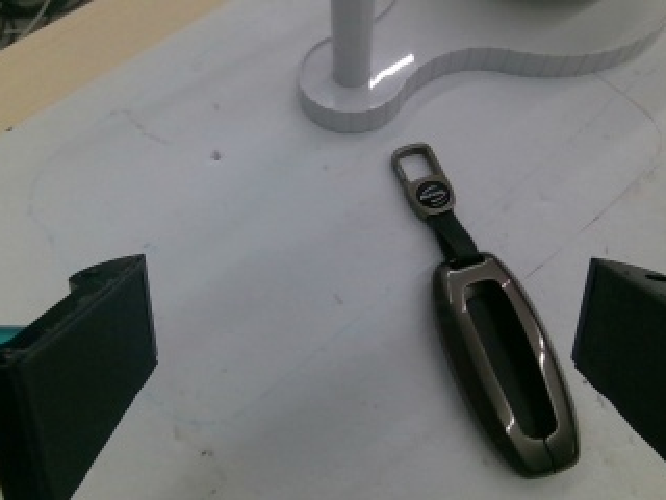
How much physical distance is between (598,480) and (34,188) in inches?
11.52

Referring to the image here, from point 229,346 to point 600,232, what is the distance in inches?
7.13

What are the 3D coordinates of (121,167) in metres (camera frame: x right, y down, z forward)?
(-0.112, -0.044, 0.236)

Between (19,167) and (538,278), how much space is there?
0.271 meters

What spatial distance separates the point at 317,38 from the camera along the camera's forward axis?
0.268 metres

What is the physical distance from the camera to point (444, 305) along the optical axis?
0.190 meters

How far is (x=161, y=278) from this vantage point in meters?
0.212

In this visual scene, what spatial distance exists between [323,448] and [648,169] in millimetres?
208

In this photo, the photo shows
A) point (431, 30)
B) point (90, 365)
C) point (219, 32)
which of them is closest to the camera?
point (90, 365)

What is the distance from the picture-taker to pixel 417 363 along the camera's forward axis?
195 mm

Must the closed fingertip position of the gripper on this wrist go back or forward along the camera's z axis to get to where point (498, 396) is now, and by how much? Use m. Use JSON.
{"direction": "forward", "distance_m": 0.060}

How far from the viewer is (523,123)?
0.242 meters

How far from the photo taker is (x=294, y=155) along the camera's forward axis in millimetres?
237

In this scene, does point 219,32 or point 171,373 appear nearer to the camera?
point 171,373

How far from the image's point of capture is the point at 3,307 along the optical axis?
8.15 inches

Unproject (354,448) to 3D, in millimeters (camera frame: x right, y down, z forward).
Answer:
(9, 80, 182)

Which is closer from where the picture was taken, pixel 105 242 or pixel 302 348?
pixel 302 348

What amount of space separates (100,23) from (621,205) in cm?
33.5

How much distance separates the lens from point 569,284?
0.208 metres

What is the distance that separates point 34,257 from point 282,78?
0.528ft

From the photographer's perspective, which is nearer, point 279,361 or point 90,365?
point 90,365

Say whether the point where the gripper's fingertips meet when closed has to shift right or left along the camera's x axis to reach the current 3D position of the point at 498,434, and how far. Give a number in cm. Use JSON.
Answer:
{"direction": "right", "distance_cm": 5.7}

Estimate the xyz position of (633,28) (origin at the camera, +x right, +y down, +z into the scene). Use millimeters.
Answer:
(164, -121, 249)

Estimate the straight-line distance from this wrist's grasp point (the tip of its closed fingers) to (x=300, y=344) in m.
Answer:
0.094

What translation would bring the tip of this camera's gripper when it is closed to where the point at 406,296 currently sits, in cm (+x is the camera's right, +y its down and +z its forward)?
(2.7, 1.4, 9.3)

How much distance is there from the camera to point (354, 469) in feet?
0.588

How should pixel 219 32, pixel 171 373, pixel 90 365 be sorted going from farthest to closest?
pixel 219 32 > pixel 171 373 > pixel 90 365
